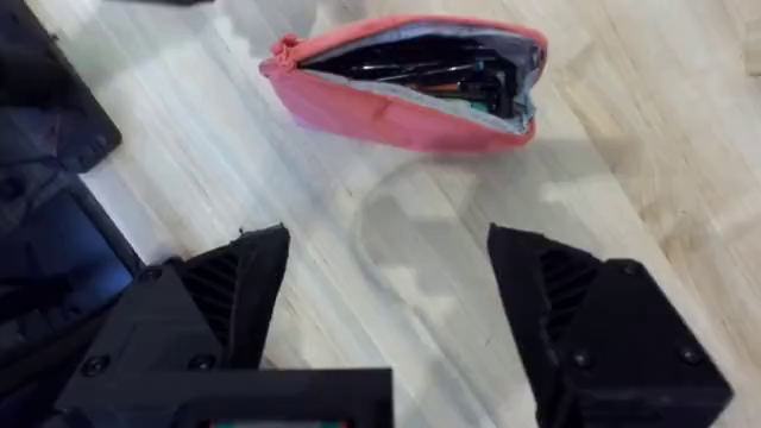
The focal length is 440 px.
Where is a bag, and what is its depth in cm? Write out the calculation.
Location: (378, 107)
Endpoints: (261, 73), (531, 89)
Size in pixels = sqrt((531 - 261)^2 + (89 - 73)^2) = 270 px
Actual size: about 21.7 cm
Depth = focal length * actual size / size in pixels = 440 * 21.7 / 270 = 35.4 cm
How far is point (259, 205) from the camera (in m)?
0.445
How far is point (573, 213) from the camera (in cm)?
40.0
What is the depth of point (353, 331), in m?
0.453
